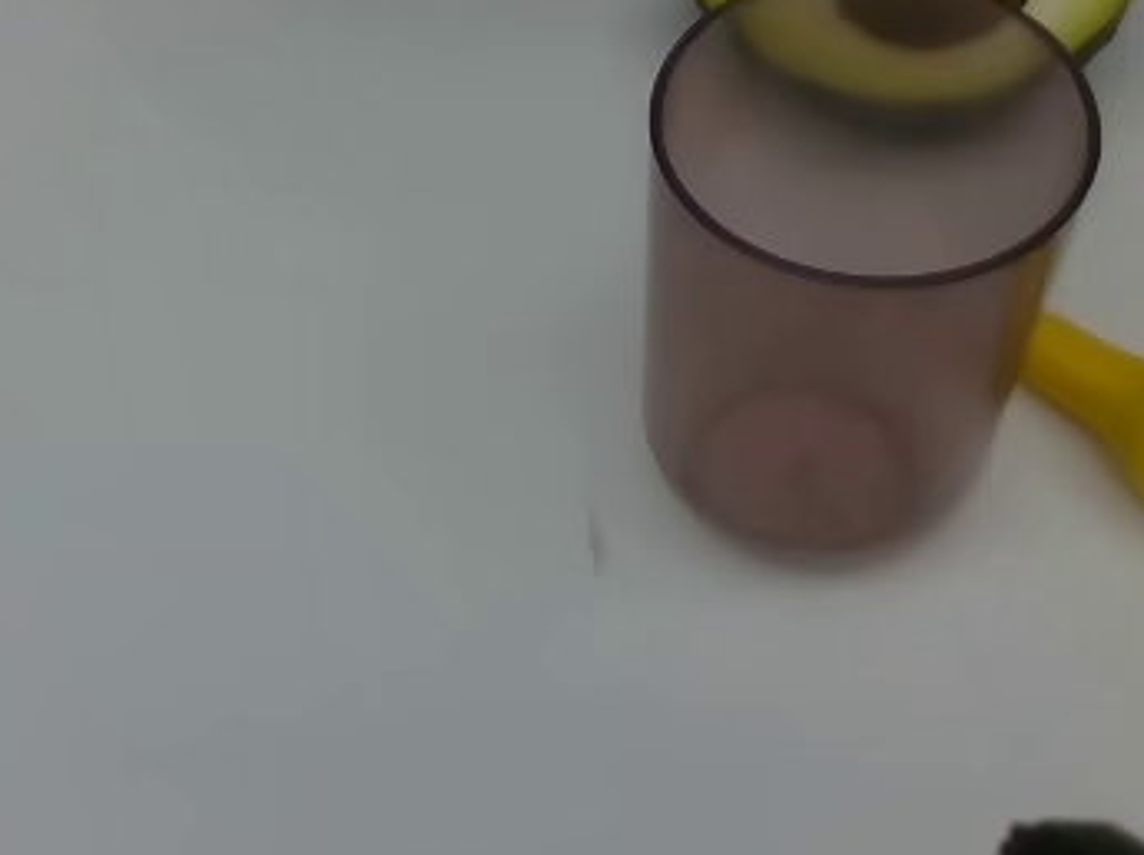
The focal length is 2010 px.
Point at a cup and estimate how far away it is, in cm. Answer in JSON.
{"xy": [863, 280], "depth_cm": 29.5}
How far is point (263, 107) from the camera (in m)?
0.447
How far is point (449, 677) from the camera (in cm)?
36.3
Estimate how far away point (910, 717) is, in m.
0.352
